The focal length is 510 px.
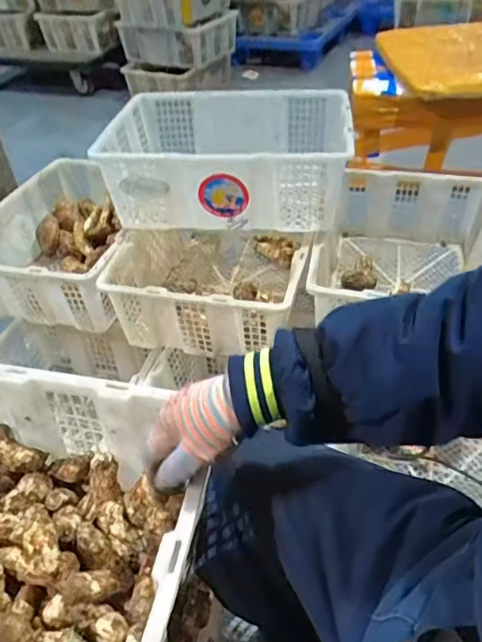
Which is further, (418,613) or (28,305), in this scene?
(28,305)

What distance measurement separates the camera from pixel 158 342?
983mm

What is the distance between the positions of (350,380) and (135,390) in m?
0.234

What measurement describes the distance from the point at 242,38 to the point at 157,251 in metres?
1.817

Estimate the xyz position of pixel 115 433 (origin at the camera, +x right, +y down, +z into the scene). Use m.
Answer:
(-0.133, 0.120, 0.542)

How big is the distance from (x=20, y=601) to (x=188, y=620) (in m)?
0.183

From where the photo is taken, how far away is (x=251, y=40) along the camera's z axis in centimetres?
247.3

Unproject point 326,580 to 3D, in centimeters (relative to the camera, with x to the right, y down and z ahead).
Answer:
(7.2, 21.9, 43.2)

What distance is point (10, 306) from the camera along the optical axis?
102.3cm

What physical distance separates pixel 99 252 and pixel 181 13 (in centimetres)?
139.6

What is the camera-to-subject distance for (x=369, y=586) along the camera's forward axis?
1.398 feet

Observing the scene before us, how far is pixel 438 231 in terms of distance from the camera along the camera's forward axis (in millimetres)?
1271

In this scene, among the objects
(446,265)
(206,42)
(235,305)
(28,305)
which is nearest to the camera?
(235,305)

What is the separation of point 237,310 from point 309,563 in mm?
482

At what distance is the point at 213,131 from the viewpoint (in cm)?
119.9

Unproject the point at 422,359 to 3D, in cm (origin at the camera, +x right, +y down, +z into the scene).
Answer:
(12.6, 2.7, 35.5)

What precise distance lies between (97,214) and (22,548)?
827 millimetres

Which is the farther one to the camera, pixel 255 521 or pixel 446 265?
pixel 446 265

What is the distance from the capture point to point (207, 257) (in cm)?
121.1

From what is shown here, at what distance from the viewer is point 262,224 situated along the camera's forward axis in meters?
0.978

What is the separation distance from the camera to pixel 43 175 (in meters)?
1.228

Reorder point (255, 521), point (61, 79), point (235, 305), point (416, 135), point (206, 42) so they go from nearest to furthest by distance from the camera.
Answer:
1. point (255, 521)
2. point (235, 305)
3. point (416, 135)
4. point (206, 42)
5. point (61, 79)
